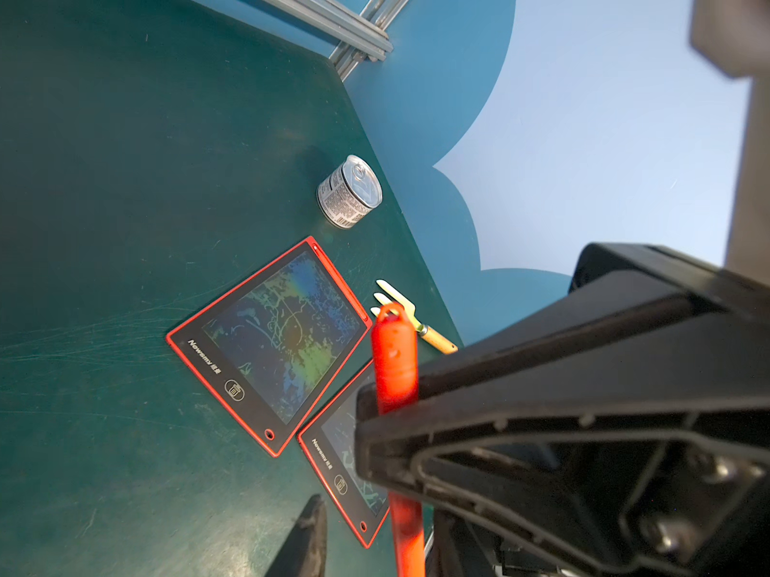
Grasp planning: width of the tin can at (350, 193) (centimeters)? 9.0
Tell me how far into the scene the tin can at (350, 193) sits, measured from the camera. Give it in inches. 17.1
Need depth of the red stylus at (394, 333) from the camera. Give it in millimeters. 65
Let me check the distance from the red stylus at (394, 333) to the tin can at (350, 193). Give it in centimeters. 40.2
